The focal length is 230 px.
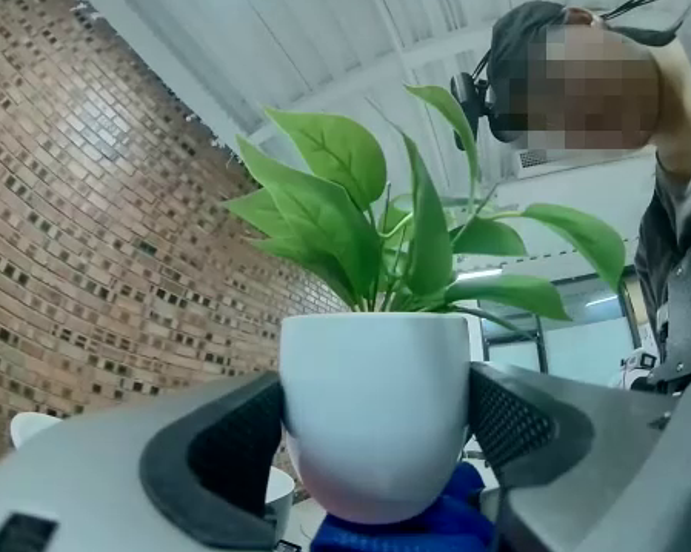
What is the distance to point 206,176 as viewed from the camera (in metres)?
1.479

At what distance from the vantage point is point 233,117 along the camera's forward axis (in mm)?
1758

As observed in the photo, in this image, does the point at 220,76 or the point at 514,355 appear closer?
the point at 220,76

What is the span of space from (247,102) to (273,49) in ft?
1.808

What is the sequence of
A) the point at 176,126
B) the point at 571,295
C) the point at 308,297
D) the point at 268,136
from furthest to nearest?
the point at 571,295, the point at 308,297, the point at 268,136, the point at 176,126

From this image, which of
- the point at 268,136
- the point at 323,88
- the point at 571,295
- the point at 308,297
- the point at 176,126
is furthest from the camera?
the point at 571,295

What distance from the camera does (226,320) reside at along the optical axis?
1.545 meters

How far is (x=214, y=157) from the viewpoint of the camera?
153.2cm

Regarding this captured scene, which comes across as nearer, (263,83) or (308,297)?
(263,83)

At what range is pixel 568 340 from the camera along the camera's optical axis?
10.018 ft

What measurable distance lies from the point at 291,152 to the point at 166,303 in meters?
1.780

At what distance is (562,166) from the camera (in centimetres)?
134.7

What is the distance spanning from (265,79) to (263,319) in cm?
195.1

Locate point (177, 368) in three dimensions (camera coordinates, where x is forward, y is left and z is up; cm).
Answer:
(120.8, 98.2, -54.8)

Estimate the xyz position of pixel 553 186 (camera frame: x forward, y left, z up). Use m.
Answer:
(1.567, -1.929, 0.808)

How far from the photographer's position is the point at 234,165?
1692mm

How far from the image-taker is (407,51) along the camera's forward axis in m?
1.085

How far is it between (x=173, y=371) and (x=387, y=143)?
7.861 feet

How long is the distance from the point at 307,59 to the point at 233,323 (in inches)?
79.64

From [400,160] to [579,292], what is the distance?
4319 millimetres

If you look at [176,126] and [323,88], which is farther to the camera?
[323,88]

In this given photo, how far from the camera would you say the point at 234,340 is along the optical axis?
5.165 ft

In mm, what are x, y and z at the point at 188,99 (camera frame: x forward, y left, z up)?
(1296, 1210, 1253)
